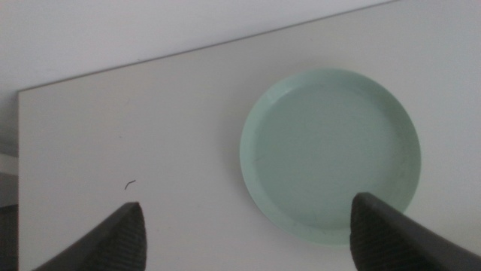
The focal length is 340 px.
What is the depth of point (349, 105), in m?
0.405
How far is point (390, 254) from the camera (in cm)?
9.2
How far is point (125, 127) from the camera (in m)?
0.430
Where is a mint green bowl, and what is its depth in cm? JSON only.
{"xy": [329, 142], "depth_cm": 39.1}
